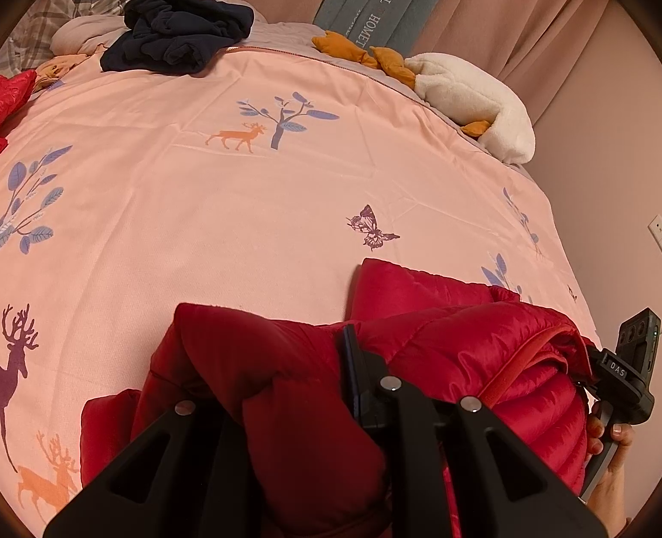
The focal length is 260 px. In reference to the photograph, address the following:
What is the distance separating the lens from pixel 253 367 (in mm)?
69

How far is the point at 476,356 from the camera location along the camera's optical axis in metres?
0.102

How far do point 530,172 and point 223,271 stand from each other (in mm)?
1604

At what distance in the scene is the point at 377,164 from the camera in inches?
13.58

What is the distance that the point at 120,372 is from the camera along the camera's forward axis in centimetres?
10.1

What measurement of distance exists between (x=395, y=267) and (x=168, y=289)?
15.9 centimetres

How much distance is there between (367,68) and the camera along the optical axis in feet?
1.778

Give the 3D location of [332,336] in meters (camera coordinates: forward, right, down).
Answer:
(0.099, 0.001, 0.026)

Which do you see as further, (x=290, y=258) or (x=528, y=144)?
(x=528, y=144)

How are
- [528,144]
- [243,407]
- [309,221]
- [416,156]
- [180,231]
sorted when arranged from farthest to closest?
[528,144]
[416,156]
[309,221]
[180,231]
[243,407]

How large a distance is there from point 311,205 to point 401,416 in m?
0.208

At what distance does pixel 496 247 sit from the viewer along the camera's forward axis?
0.362 m

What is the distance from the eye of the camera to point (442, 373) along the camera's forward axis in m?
0.096

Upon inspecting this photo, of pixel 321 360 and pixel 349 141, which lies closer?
pixel 321 360

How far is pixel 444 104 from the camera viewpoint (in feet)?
1.935

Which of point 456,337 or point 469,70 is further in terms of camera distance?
point 469,70

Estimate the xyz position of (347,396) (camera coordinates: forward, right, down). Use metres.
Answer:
(0.074, 0.005, 0.039)

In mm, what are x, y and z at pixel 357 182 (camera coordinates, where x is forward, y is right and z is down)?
(296, 31, -101)

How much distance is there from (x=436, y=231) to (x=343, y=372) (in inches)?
10.55

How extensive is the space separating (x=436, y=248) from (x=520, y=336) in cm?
18.2

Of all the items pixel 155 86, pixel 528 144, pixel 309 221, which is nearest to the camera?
pixel 309 221

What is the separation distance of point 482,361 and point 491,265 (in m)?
0.273

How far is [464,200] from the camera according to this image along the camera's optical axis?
1.337 ft
